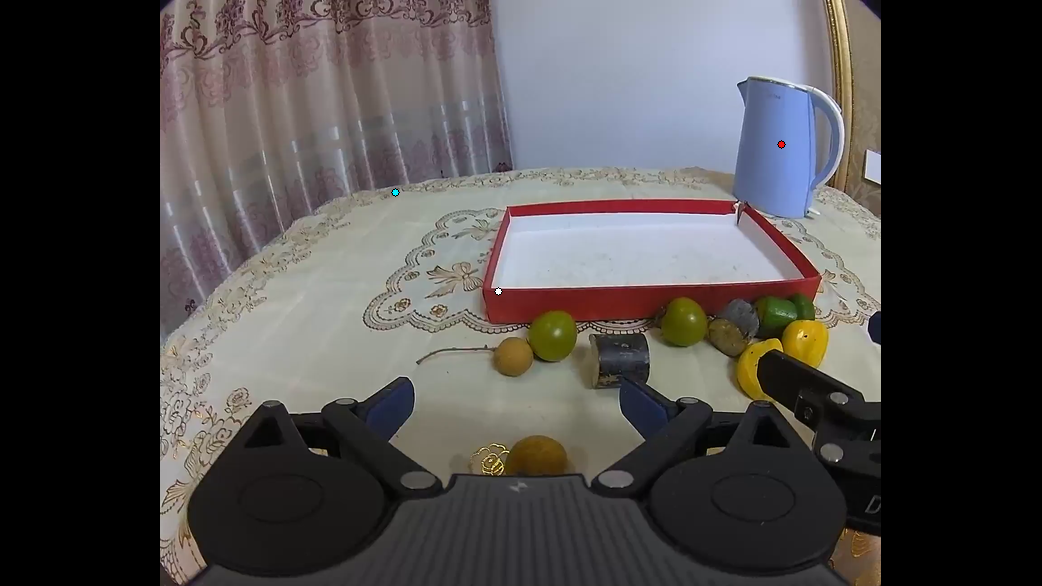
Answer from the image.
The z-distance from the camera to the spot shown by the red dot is three hundred sixty-eight millimetres.
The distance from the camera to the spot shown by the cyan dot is six hundred sixty-seven millimetres.
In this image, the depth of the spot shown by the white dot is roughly two hundred fifty-six millimetres.
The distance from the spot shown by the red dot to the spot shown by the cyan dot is seven hundred forty-four millimetres.
